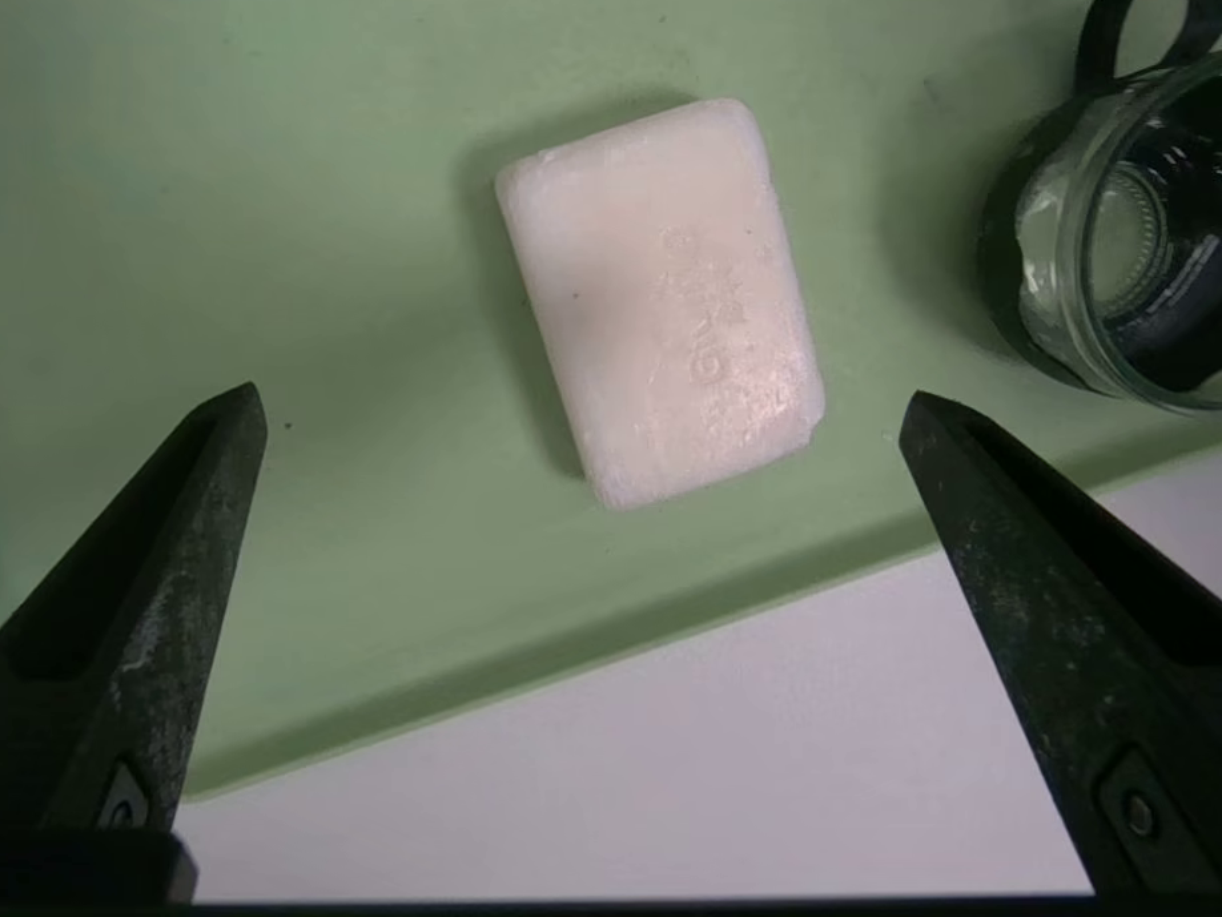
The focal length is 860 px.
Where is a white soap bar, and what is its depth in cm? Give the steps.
Location: (658, 298)
Endpoints: (616, 126), (728, 477)
Size in pixels = √((728 − 616)² + (477 − 126)²) = 368 px
Physical size ≈ 8.4 cm
Depth = focal length × physical size / size in pixels = 860 × 8.4 / 368 = 19.6 cm
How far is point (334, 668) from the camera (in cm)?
23.5
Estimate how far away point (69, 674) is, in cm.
7.5
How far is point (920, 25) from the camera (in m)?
0.21
